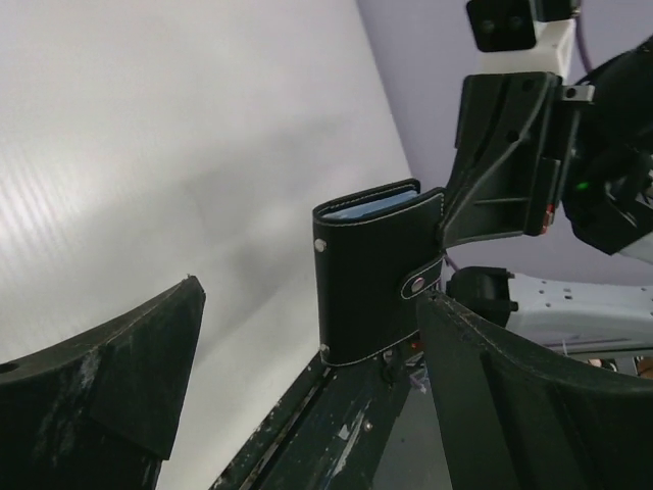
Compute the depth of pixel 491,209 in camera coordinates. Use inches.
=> It's 9.9 in away.
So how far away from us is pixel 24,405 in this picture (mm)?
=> Around 62 mm.
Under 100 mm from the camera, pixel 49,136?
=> no
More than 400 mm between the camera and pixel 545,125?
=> no
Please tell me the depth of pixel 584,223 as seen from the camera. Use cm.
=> Roughly 32.8 cm.
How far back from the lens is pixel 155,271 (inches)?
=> Approximately 10.0 in.
